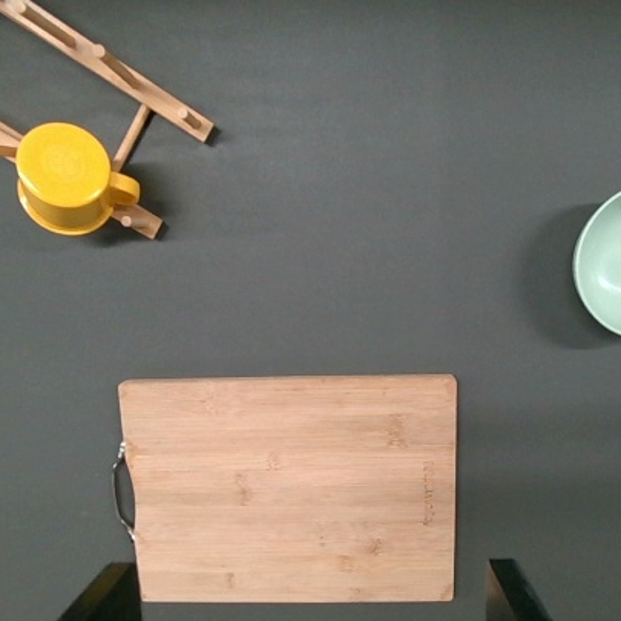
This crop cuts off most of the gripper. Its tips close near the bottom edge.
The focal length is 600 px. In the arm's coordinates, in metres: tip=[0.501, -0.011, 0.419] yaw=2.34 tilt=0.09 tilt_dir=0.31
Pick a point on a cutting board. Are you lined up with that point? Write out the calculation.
Cutting board: at (289, 488)
Where the gripper would land: (359, 363)
Error right in the image ≈ -0.074 m
Error up in the image ≈ -0.125 m
Image right, in the arm's axes = (cos(yaw), sin(yaw)) = (cos(2.34), sin(2.34)) = (-0.696, 0.718)
Image up, in the arm's axes = (-sin(yaw), cos(yaw)) = (-0.718, -0.696)
Move = error right × image right + error up × image up = -0.074 × (-0.696, 0.718) + (-0.125) × (-0.718, -0.696) = (0.141, 0.034) m
Target = tip + move = (0.501, -0.011) + (0.141, 0.034) = (0.642, 0.023) m
Length of the move = √(0.141² + 0.034²) = 0.145 m
Lined up (within 0.02 m)? 0.145 ≥ 0.02, so no
